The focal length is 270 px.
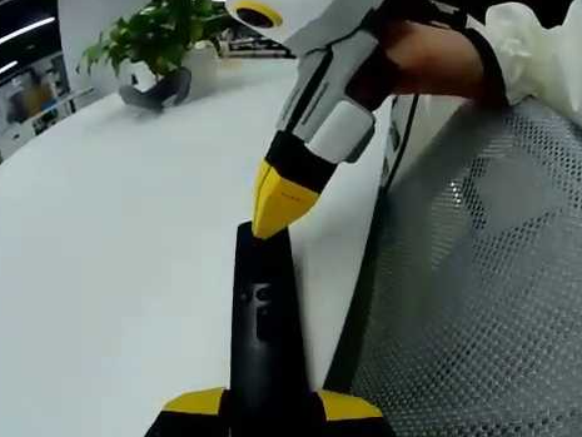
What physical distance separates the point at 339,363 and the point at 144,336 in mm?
121

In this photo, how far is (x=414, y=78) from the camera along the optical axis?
0.437 feet

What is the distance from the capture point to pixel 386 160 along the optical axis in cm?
31.6

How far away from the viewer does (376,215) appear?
0.235 metres

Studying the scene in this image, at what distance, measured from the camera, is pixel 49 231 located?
210 millimetres

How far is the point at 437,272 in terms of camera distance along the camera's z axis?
5.69 inches

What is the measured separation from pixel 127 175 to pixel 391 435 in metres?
0.356

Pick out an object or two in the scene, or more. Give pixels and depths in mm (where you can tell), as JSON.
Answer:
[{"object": "dark headset", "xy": [160, 85], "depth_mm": 522}, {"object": "white table", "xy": [73, 262], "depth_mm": 178}, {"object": "slim black remote control", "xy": [262, 324], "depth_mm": 118}, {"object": "potted plant", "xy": [160, 30]}]

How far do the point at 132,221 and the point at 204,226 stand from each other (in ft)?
0.260

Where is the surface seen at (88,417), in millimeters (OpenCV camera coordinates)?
(-120, 112, 86)

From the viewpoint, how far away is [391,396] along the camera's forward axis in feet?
0.371

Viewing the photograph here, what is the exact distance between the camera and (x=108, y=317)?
0.143 m

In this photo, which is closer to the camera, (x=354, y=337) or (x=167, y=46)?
(x=354, y=337)

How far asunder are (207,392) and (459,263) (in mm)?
149

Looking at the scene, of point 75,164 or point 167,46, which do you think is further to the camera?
point 167,46

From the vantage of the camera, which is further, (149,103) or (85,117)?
(85,117)

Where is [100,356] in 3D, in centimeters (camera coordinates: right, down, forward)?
(-12.3, 8.4, 12.0)

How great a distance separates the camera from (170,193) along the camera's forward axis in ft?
0.834
